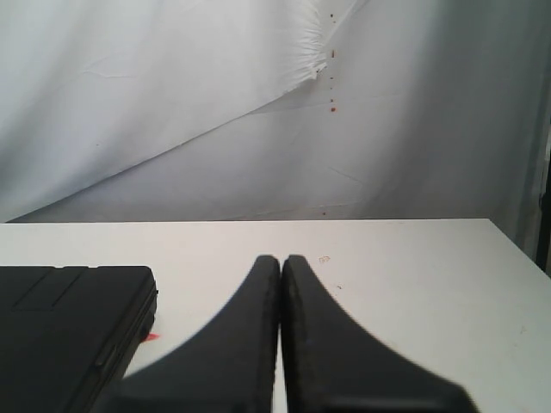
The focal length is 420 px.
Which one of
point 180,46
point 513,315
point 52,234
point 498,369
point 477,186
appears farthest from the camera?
point 477,186

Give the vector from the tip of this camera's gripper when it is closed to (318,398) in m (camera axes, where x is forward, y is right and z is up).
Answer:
(-0.069, 0.004, 0.008)

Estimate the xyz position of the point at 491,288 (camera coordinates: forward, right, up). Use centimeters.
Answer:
(51.5, 26.0, -12.0)

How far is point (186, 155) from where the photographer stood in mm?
909

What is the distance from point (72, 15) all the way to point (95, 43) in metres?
0.06

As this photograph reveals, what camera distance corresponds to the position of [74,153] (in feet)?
2.98

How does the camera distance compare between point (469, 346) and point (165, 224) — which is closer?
point (469, 346)

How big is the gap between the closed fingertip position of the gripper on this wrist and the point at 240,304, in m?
0.04

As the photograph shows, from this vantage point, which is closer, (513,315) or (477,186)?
(513,315)

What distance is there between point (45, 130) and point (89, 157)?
101 mm

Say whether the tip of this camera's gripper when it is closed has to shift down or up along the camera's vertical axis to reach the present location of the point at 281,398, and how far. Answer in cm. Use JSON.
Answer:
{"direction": "down", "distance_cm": 14.9}

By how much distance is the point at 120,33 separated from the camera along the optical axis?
0.81 metres

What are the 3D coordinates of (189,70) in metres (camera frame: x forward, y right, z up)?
(0.837, -0.166, 0.232)

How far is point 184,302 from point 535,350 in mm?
373

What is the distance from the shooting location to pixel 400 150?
906 mm

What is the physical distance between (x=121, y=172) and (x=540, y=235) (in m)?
0.90

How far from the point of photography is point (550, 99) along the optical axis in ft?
2.83

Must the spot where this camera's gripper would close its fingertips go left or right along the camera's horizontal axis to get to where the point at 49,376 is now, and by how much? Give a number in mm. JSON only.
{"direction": "left", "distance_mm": 171}

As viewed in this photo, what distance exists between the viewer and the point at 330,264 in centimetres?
57.5

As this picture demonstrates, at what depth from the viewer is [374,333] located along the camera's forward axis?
1.460 feet

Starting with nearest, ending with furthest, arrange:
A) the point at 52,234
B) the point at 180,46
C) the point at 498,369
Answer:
the point at 498,369 < the point at 52,234 < the point at 180,46

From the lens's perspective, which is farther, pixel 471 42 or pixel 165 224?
pixel 471 42

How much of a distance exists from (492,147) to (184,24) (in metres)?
0.68

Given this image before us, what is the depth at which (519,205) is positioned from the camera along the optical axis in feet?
3.12

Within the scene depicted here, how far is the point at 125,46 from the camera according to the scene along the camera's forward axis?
82.2cm

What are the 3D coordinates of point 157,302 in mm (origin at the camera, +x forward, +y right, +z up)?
(507, -140, -135)

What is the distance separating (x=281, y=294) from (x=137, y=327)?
36.3cm
